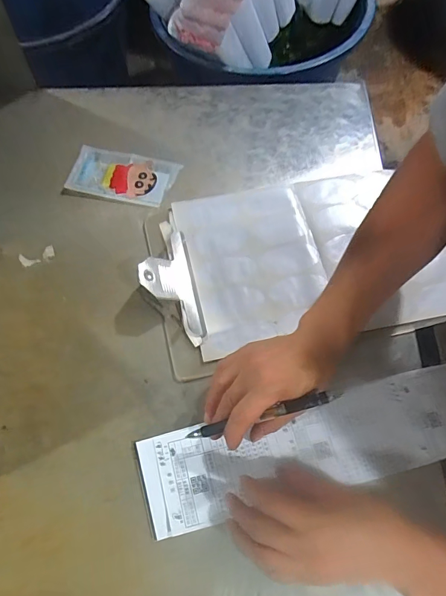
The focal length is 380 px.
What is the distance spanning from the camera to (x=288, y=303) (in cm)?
44.5

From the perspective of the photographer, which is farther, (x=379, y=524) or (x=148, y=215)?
(x=148, y=215)

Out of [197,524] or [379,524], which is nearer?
[379,524]

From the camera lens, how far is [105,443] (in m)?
0.366

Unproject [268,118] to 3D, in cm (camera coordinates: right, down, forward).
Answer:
(6.2, -24.9, 58.7)

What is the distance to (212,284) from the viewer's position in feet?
1.504

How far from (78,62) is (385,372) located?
1349 millimetres

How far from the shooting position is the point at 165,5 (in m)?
1.141

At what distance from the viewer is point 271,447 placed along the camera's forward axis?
365mm

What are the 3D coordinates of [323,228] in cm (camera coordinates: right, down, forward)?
(12.4, -7.9, 49.5)

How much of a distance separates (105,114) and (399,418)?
56.7 centimetres

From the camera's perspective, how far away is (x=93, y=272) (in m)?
0.464

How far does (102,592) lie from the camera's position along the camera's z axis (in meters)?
0.303

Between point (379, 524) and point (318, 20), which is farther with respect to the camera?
point (318, 20)

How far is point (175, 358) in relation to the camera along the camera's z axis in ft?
1.353

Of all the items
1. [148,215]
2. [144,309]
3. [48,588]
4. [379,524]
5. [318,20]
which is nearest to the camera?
[379,524]

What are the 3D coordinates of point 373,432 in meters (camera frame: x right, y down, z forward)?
(0.152, 0.141, 0.376)

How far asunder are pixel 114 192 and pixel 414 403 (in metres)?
0.443

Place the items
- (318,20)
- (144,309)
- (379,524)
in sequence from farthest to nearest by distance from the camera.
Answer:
(318,20), (144,309), (379,524)

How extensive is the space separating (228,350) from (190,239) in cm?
15.4

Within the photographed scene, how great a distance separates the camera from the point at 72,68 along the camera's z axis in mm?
1286

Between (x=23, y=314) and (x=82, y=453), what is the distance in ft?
0.606

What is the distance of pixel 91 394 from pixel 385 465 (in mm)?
314
